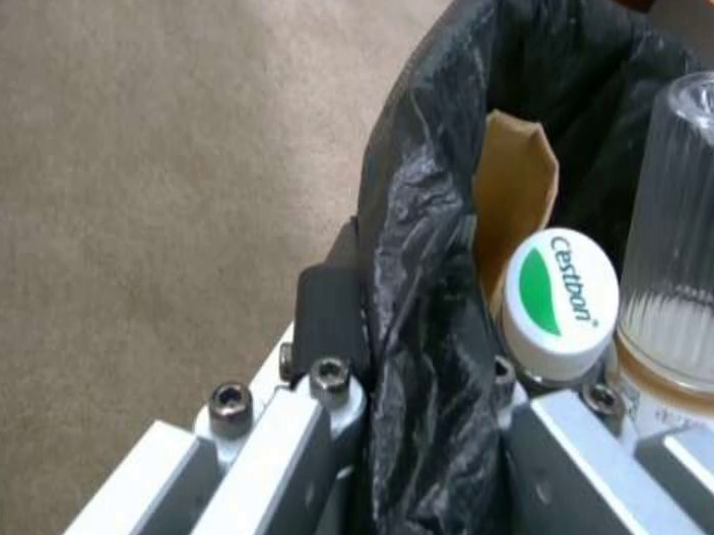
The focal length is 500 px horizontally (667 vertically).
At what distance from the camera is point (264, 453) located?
0.08 meters

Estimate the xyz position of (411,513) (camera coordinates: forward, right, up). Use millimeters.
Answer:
(82, 9, -30)

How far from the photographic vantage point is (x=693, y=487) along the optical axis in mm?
75

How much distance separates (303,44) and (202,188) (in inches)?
16.44

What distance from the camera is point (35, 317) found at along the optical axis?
0.48m

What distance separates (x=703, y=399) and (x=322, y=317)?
0.470ft

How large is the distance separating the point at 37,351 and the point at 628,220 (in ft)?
1.63

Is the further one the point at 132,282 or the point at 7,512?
the point at 132,282

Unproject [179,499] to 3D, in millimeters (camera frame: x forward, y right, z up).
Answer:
(76, -28, -27)

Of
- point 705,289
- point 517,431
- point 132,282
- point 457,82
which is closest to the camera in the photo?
point 517,431

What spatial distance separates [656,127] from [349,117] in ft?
2.57

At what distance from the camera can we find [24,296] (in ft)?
1.58

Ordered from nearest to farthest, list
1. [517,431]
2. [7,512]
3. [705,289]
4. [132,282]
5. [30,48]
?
[517,431]
[705,289]
[7,512]
[132,282]
[30,48]

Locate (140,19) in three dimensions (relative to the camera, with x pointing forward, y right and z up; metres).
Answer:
(0.798, -0.357, 0.307)

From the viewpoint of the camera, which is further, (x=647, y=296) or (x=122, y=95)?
(x=122, y=95)

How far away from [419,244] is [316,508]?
0.04 metres

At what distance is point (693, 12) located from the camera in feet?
4.07

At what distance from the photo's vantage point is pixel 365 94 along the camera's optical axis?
3.212 ft

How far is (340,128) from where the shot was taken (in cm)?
88.3

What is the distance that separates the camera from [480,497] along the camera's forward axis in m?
0.08

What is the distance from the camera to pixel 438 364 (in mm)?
94

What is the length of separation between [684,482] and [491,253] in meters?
0.12
